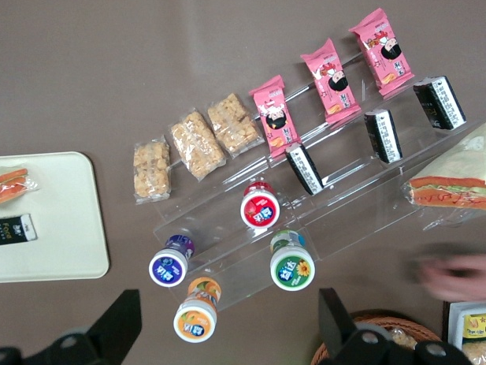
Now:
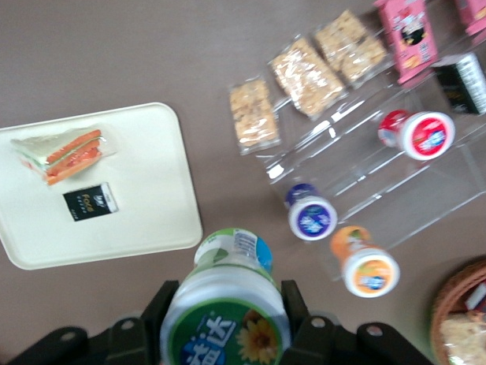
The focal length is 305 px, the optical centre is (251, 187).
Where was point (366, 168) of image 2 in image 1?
hidden
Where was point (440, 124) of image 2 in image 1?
[269, 201]
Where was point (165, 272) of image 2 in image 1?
[75, 297]
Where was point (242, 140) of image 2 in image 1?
[137, 192]
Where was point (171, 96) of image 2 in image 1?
[90, 147]
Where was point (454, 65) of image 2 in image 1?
[289, 154]
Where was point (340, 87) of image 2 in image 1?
[220, 156]
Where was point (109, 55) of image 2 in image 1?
[39, 109]
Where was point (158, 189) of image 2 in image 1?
[73, 224]
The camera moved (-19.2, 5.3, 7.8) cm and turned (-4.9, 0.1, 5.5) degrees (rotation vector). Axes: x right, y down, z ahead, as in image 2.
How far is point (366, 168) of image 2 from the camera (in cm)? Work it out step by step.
In image 1: hidden, so can't triangulate
Depth ~ 52.7 cm
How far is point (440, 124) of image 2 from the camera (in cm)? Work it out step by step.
In image 1: (269, 201)
Lens distortion: small
Without the rotation = (269, 201) rotated by (4.9, -0.1, -5.5) degrees = (268, 173)
Shift in x = 268 - 440 = -172 px
Pixels from centre = 268 - 251 = 17 px
Depth = (focal length * move right - pixels from centre * move ahead) / shift = (305 * (-19.2) - 17 * 7.8) / (-172) = (-5856 - 132.6) / (-172) = -5988.6 / (-172) = 34.8 cm
